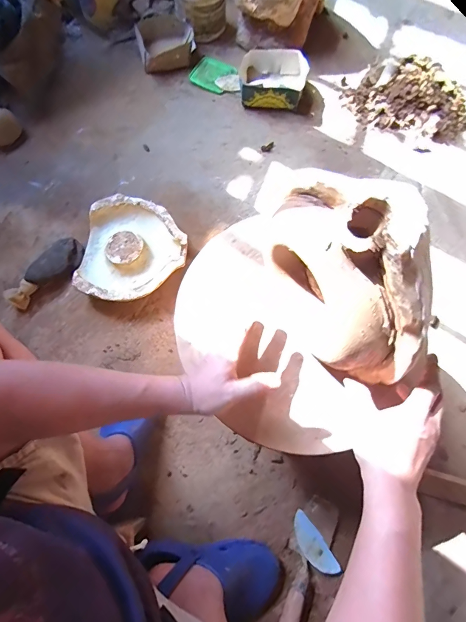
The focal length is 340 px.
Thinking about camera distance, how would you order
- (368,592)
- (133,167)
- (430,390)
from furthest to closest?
(133,167)
(430,390)
(368,592)

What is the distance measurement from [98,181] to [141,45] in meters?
0.557

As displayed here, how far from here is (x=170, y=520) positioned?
702 millimetres

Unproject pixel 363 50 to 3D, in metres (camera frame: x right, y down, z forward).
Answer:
(0.453, -0.917, 1.196)

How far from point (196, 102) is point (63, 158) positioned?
468 millimetres

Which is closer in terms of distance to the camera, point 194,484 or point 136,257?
point 194,484

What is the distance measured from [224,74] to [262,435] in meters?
1.185

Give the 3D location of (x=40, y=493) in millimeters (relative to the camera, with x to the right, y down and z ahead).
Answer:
(-237, 223, 407)

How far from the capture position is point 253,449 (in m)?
0.756

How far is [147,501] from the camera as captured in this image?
0.712 metres

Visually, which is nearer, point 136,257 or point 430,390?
point 430,390

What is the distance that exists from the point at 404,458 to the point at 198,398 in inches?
9.66

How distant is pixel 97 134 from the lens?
1.047 metres

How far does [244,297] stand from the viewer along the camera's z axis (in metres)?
0.577

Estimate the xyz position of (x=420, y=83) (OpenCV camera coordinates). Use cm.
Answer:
(56.0, -68.2, 103.1)

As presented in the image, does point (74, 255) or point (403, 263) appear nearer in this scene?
point (403, 263)

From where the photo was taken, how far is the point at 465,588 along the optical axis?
680mm

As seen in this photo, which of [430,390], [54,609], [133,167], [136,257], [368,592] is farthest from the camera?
[133,167]

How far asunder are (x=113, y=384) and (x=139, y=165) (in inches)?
32.18

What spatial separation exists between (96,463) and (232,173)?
82.8cm

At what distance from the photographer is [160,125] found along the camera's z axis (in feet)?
3.427

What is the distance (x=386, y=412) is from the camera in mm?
423

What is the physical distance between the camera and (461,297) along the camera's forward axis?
90.8cm
